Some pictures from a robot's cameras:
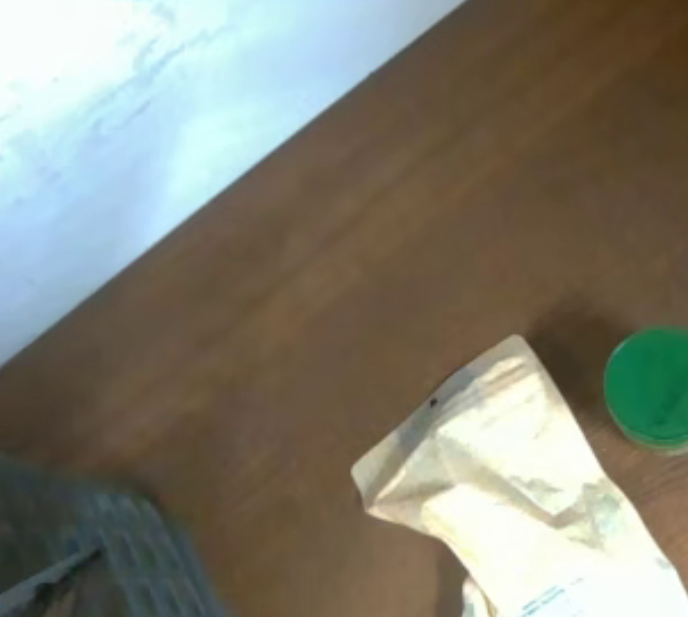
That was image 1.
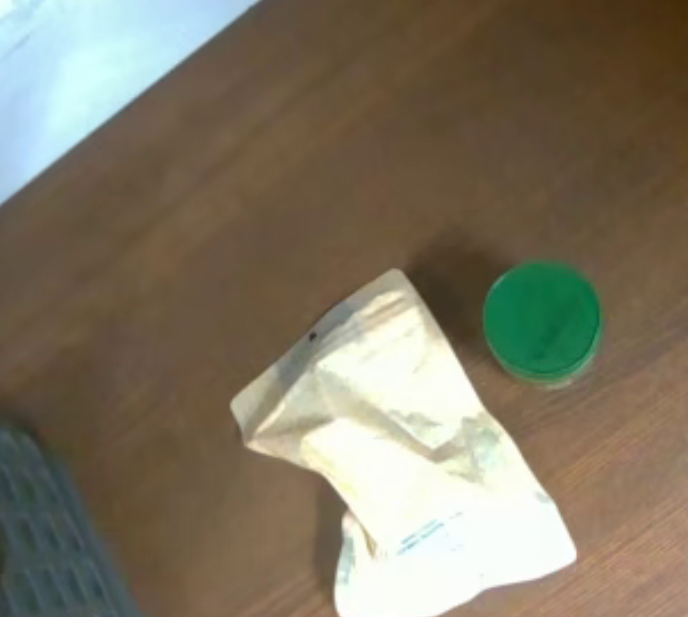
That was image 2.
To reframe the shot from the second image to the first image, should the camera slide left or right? left
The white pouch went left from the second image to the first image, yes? no
